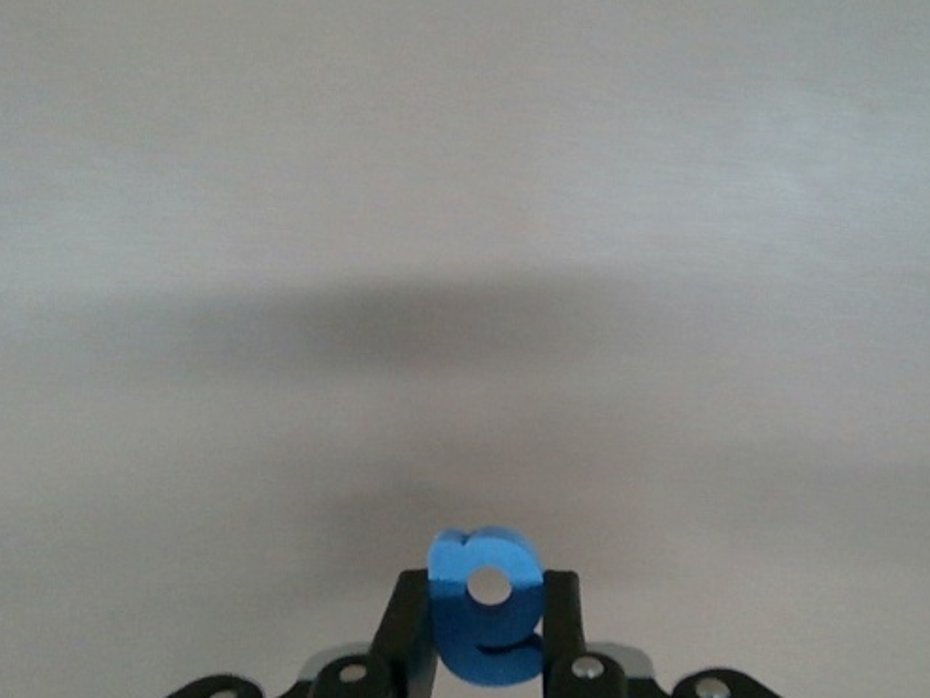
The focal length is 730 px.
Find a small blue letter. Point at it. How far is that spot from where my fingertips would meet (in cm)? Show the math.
Where the fingertips would meet: pixel (488, 608), depth ~ 16.4 cm
Small blue letter: pixel (487, 625), depth ~ 14.7 cm
Ahead = object depth - fingertip depth = 14.7 - 16.4 = -1.7 cm
Right of the fingertips ~ 0.1 cm
Down from the fingertips ~ -0.3 cm
Total distance = sqrt(ahead**2 + right**2 + down**2) = sqrt((-1.7)**2 + 0.1**2 + (-0.3)**2) = 1.7 cm
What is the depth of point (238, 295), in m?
0.246
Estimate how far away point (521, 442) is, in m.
0.245
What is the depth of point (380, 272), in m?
0.242
